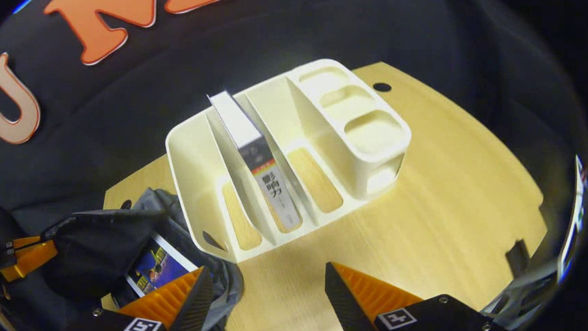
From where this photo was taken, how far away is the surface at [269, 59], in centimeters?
47

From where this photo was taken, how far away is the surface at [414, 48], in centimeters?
54

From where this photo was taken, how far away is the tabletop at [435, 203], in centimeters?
33

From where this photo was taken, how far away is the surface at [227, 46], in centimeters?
39

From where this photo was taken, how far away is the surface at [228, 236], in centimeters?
38

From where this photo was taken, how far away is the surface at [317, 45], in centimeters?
49

